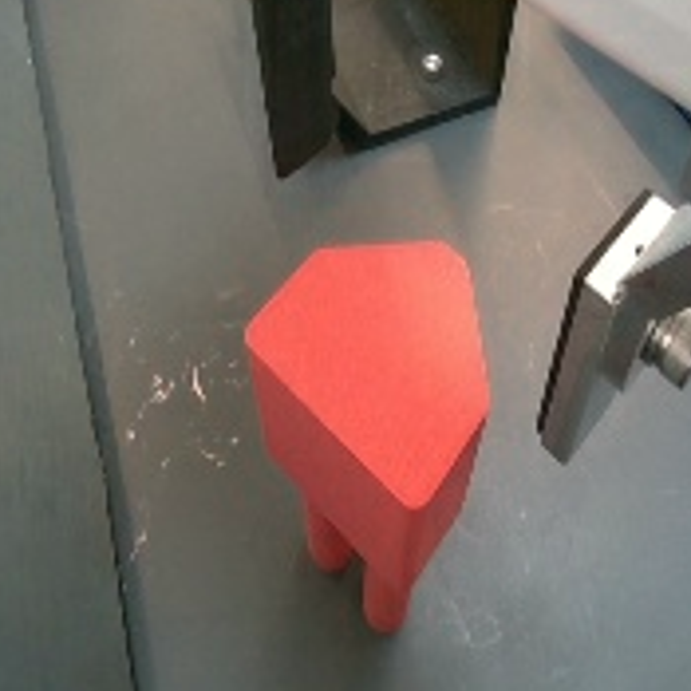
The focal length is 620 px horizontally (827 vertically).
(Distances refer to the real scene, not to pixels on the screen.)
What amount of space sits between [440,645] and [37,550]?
0.133 m

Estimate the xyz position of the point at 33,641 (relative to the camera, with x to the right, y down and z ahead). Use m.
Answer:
(-0.091, 0.065, 0.183)

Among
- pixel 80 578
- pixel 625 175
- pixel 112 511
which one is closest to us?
pixel 80 578

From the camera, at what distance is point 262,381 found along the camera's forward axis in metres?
0.148

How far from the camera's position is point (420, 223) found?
295mm

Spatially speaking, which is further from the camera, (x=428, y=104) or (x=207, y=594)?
(x=428, y=104)

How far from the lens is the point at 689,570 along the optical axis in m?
0.218

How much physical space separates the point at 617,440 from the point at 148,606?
186mm

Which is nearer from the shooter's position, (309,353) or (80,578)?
(309,353)

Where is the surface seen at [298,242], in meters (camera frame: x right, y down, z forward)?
(-0.021, -0.035, 0.291)

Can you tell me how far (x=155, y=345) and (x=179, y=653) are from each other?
0.099 m

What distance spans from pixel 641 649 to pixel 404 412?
0.136 m

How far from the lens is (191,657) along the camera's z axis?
0.689 ft

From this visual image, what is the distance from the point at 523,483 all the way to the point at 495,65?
17.0 cm

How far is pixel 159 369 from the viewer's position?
0.261m

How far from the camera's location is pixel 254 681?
0.206m

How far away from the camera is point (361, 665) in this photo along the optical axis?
0.207 m

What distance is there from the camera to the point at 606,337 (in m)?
0.112

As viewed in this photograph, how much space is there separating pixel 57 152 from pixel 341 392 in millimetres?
244

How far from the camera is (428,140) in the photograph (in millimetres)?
321

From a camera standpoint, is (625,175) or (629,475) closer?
(629,475)

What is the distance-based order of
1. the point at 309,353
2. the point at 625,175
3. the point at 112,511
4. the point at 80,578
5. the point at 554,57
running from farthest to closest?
the point at 554,57 > the point at 625,175 > the point at 112,511 > the point at 80,578 > the point at 309,353

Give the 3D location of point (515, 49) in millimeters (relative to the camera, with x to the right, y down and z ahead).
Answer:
(98, -128, 354)
